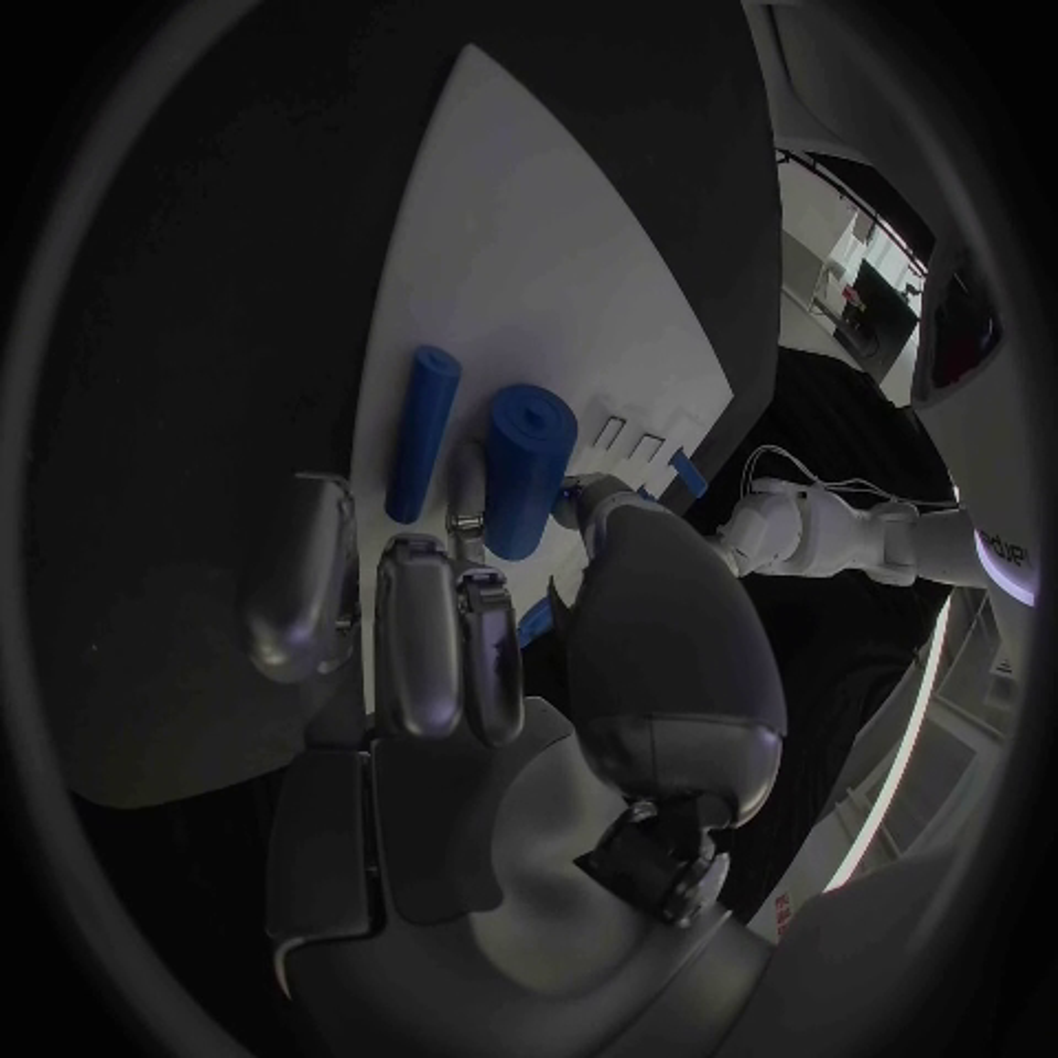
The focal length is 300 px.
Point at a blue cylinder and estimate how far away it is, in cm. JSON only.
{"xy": [435, 375], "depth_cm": 7.0}
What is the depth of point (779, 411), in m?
0.956
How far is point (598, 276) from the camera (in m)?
0.095
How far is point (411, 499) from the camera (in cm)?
9.3
